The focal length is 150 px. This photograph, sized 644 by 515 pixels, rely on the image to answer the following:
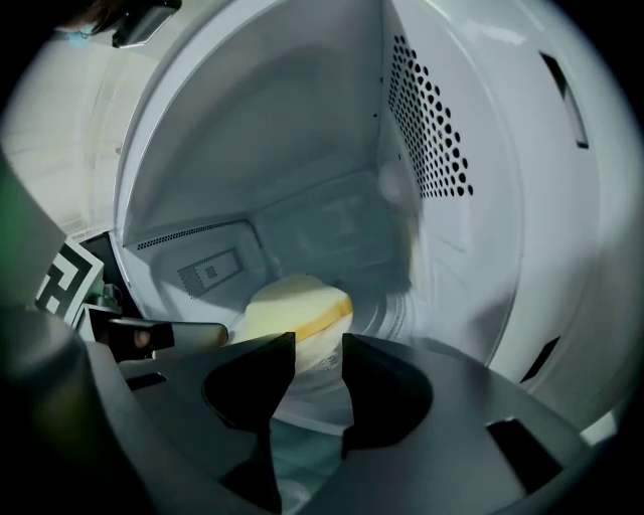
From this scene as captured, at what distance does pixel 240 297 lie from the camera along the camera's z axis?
325mm

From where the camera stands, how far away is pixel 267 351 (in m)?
0.07

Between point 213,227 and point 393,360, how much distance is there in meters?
0.36

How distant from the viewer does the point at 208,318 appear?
238 millimetres

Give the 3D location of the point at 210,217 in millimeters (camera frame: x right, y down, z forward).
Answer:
(-214, -74, 250)

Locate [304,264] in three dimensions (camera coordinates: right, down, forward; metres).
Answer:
(-0.042, 0.018, 0.358)

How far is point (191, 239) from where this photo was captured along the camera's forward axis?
231 mm

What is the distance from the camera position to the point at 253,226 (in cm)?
37.1

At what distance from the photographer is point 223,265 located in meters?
0.31

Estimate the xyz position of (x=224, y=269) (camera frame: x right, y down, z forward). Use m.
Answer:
(-0.221, 0.029, 0.311)

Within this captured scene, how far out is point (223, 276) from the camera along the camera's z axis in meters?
0.30

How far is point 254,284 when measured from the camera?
0.37 metres

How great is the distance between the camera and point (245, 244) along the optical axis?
0.36 metres
